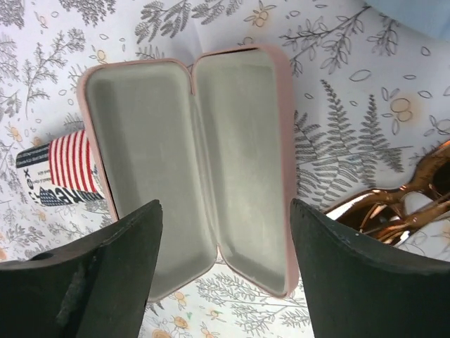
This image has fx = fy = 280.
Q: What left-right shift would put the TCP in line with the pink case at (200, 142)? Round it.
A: left by 0.02 m
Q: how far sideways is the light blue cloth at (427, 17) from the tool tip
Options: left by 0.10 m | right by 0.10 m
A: right by 0.10 m
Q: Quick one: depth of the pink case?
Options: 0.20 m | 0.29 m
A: 0.20 m
